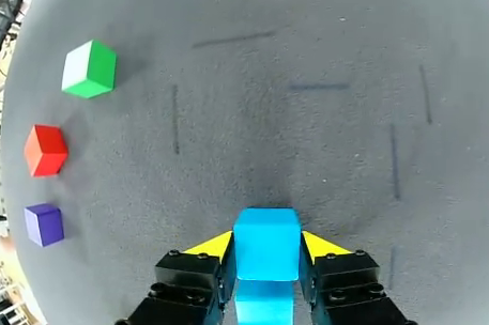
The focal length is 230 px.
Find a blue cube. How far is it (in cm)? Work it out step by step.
Location: (264, 232)
Edges: (234, 244), (299, 244)
Span in pixels = 299 - 234 = 65 px
True span: about 2.7 cm
Distance from the camera = focal length * true span / span in pixels = 230 * 2.7 / 65 = 9.6 cm
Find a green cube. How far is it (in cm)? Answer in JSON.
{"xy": [91, 63], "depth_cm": 10.0}
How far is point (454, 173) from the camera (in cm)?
12.2
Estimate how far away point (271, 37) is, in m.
0.124
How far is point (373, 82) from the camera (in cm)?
12.3
